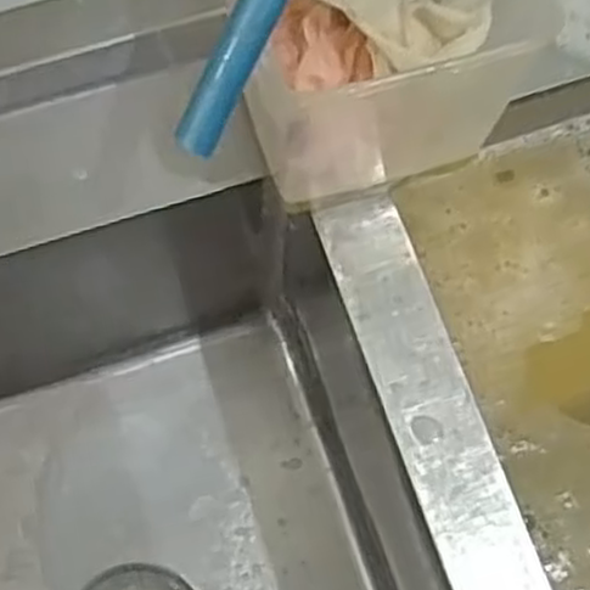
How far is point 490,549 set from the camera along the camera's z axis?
1.617 ft

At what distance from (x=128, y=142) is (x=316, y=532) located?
1.166ft

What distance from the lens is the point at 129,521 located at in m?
0.743

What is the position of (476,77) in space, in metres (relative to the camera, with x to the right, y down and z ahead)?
(0.101, -0.122, 0.528)

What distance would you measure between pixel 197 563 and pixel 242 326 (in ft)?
0.660

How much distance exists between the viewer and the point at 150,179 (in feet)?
1.888

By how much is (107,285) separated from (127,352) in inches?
2.37

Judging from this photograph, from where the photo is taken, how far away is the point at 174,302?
2.580 feet

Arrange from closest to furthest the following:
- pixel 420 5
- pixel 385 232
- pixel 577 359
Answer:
pixel 420 5 < pixel 385 232 < pixel 577 359

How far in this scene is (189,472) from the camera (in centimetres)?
76.0

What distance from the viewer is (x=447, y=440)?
51.1cm

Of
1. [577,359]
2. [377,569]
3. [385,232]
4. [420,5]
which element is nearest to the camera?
[420,5]

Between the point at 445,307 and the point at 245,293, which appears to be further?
the point at 245,293

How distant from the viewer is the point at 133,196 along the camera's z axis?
57.6 cm

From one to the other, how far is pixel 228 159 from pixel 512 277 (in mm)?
208

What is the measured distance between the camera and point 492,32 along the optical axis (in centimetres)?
46.9

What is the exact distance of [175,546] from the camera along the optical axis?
2.426 feet

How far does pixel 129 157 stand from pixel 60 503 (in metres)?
0.318

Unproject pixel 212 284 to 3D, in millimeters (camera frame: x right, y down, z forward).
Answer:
(-72, -9, 789)

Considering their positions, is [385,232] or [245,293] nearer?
[385,232]

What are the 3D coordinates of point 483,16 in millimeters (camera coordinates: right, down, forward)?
(93, -137, 464)

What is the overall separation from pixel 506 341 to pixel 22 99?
1.122 feet

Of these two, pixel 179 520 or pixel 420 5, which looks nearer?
pixel 420 5
